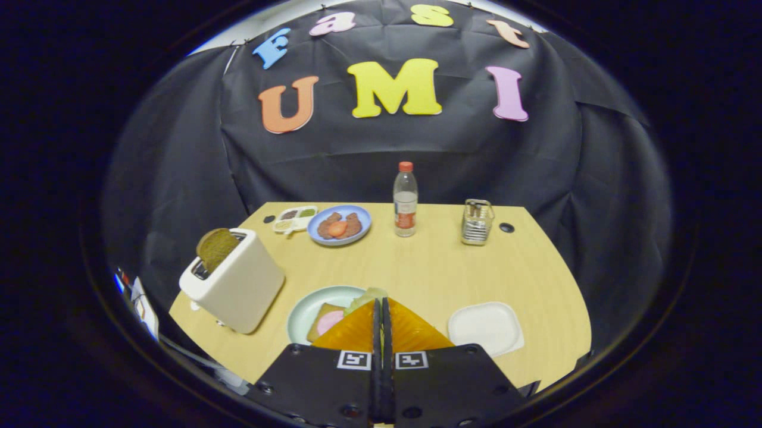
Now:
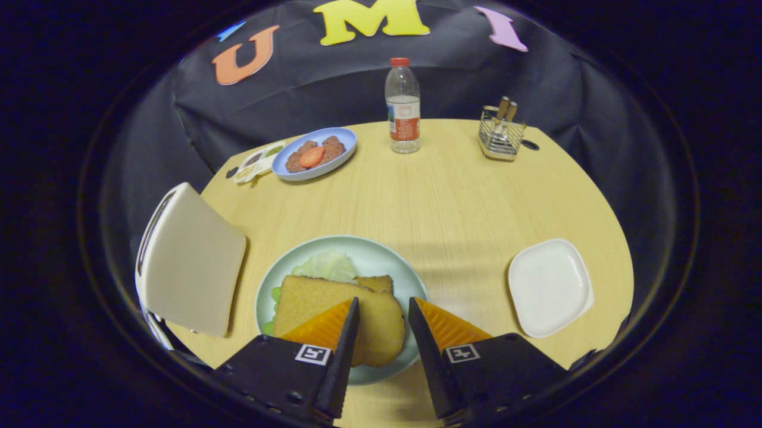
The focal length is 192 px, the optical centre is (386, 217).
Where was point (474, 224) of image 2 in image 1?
[437, 290]
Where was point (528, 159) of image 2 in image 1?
[498, 242]
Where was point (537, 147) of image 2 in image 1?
[512, 229]
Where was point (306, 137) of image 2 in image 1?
[333, 209]
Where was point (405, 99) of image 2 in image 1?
[407, 198]
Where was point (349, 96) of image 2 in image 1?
[372, 175]
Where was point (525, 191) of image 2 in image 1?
[486, 268]
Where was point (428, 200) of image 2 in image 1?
[411, 272]
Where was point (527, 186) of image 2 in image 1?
[490, 263]
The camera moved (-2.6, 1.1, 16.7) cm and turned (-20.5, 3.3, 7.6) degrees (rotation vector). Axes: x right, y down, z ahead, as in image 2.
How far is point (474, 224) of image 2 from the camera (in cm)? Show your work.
Match in image 1: (437, 290)
Lens distortion: too large to triangulate
Depth ≈ 25.2 cm
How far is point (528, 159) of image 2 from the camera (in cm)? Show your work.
Match in image 1: (498, 242)
Lens distortion: too large to triangulate
Depth ≈ 34.5 cm
